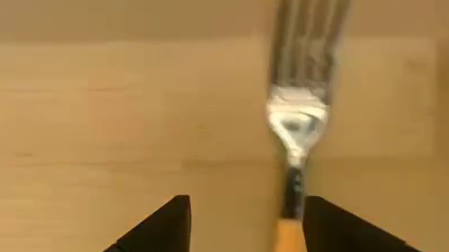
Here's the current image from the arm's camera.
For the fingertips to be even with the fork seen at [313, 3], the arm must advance 6 cm.
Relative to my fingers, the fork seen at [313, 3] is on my right.
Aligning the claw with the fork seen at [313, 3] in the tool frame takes 3 cm to the right and 6 cm up.
